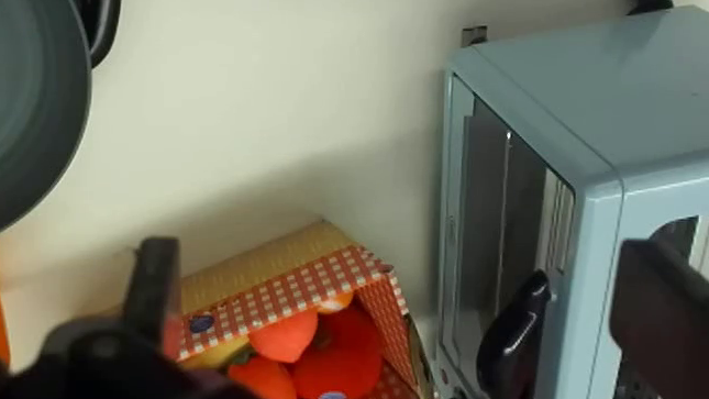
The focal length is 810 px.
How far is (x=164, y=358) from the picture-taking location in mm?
112

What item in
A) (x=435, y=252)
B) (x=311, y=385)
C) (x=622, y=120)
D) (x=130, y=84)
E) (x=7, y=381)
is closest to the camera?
(x=7, y=381)

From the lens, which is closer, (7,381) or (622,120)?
(7,381)

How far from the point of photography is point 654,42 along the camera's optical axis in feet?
1.806

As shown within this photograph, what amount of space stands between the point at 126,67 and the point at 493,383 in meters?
0.301

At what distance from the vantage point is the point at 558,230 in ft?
1.492

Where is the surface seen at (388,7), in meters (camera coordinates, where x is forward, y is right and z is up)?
(0.548, 0.022, 0.130)

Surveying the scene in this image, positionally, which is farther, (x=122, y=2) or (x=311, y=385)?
(x=311, y=385)

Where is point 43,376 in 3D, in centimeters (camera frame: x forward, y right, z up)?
(11.2, -4.5, -2.6)

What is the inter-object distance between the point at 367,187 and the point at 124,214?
18.5 cm

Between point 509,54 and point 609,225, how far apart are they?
16.1cm

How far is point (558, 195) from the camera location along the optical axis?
44.6 centimetres

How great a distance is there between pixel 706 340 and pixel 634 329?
0.076 ft

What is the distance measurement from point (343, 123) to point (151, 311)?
18.45 inches

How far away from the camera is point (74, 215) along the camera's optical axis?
1.829ft

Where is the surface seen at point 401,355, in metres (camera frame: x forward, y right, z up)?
(0.611, 0.033, -0.115)

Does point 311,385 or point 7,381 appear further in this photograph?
point 311,385

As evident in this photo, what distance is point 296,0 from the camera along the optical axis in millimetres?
523

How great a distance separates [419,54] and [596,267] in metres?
0.207

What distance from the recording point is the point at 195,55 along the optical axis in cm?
52.1

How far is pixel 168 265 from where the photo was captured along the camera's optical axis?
137 millimetres

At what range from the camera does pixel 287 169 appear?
0.593 metres

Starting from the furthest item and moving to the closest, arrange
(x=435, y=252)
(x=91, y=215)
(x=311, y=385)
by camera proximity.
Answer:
(x=435, y=252) → (x=311, y=385) → (x=91, y=215)
